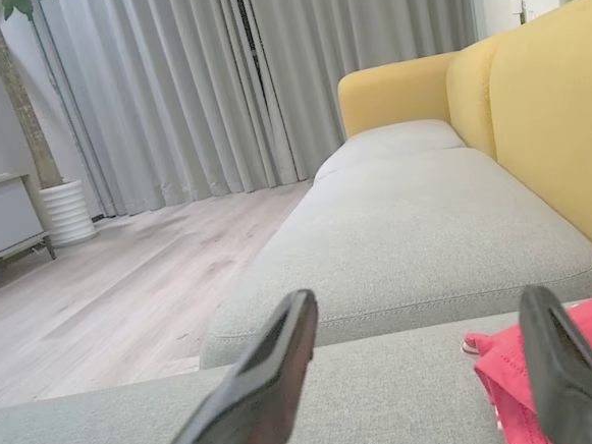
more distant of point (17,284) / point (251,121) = Point (251,121).
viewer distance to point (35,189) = 3.10 metres.
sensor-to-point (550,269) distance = 0.56 metres.
